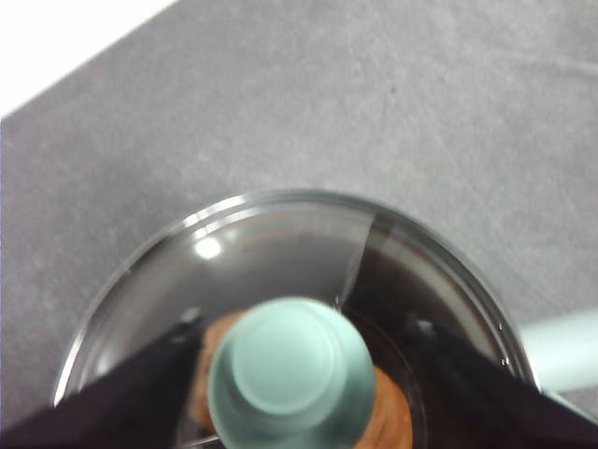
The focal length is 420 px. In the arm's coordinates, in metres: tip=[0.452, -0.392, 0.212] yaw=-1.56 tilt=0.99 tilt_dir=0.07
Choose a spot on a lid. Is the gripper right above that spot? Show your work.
Lid: at (343, 252)
Spot straight below the gripper: (309, 327)
Error right in the image ≈ 0.011 m
Error up in the image ≈ 0.049 m
Image right, in the arm's axes = (cos(yaw), sin(yaw)) = (cos(-1.56), sin(-1.56)) = (0.011, -1.000)
Image up, in the arm's axes = (-sin(yaw), cos(yaw)) = (1.000, 0.011)
Move = error right × image right + error up × image up = 0.011 × (0.011, -1.000) + 0.049 × (1.000, 0.011) = (0.049, -0.010) m
Goal = tip + move = (0.452, -0.392) + (0.049, -0.010) = (0.501, -0.402) m
Distance to move = √(0.049² + (-0.010)²) = 0.050 m
Lined up (within 0.02 m)? 0.050 ≥ 0.02, so no
